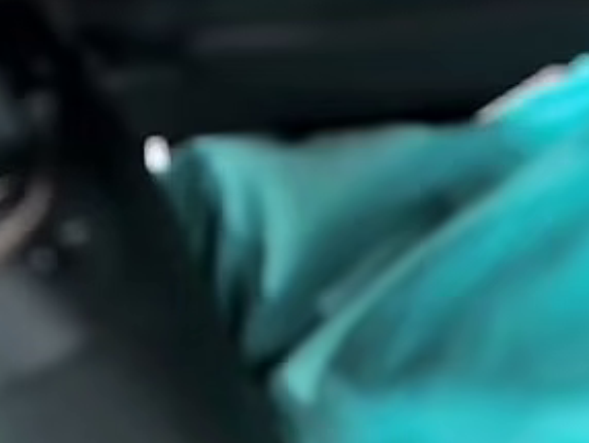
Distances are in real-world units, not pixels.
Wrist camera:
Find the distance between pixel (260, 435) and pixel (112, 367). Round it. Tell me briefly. Roughly 2 centimetres in a straight line.
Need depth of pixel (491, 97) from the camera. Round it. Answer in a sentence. That's 8 centimetres.
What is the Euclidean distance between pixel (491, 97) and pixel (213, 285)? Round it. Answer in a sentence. My estimate is 4 centimetres.
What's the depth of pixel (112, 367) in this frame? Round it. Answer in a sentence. It's roughly 6 centimetres from the lens.
